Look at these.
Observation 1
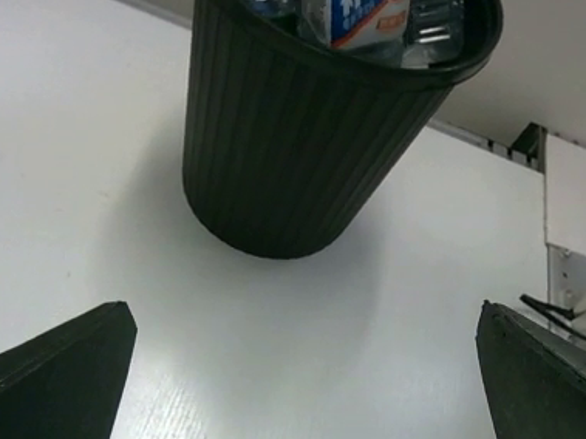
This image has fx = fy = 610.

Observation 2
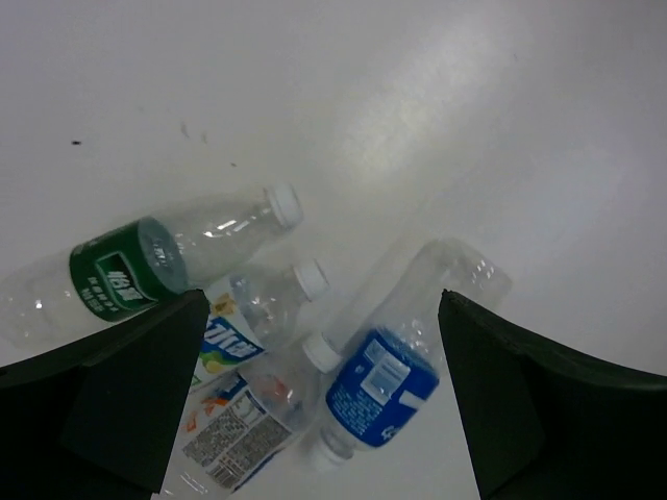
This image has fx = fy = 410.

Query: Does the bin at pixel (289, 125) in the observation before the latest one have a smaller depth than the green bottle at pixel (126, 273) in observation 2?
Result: no
